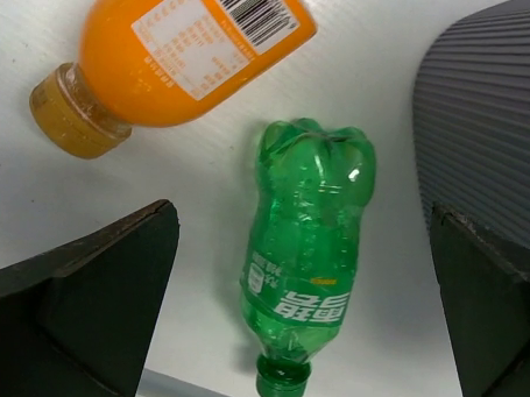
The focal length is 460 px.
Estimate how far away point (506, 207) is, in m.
0.201
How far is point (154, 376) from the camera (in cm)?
26.9
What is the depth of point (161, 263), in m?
0.135
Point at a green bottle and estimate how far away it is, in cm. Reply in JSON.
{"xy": [316, 172], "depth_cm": 21.4}
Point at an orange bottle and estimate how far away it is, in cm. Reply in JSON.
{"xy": [206, 13], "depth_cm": 16.3}
